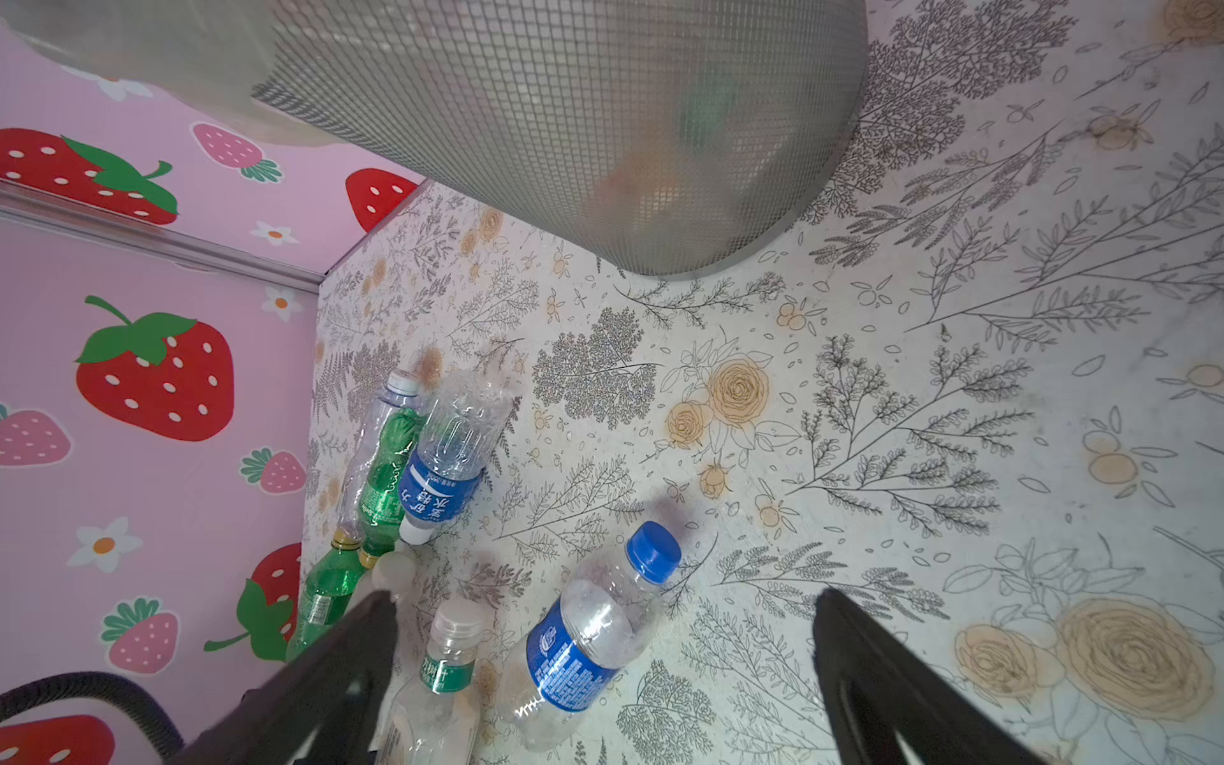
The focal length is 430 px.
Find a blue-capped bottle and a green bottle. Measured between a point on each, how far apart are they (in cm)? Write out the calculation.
Blue-capped bottle: at (597, 628), depth ≈ 25.6 cm
Green bottle: at (401, 431), depth ≈ 42.8 cm
Difference across the image ≈ 21.7 cm
Depth difference = 42.8 - 25.6 = 17.2 cm
Straight-line distance = sqrt(difference across the image^2 + depth difference^2) = sqrt(21.7^2 + 17.2^2) = 27.7 cm
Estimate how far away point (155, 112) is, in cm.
48.3
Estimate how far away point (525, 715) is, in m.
0.269
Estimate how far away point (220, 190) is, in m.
0.596
